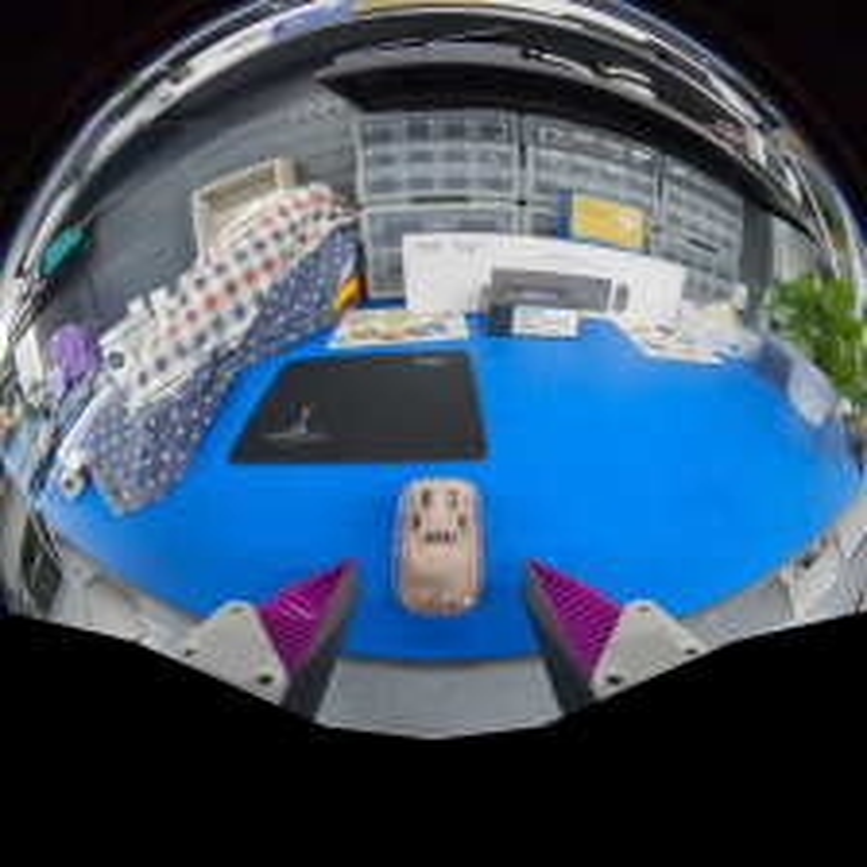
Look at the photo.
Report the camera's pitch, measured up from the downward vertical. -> 50°
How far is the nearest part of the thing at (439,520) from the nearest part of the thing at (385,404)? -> 46 mm
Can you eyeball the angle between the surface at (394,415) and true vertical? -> 90°
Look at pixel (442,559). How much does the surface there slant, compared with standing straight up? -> 86°
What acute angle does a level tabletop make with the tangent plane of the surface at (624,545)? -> 0°
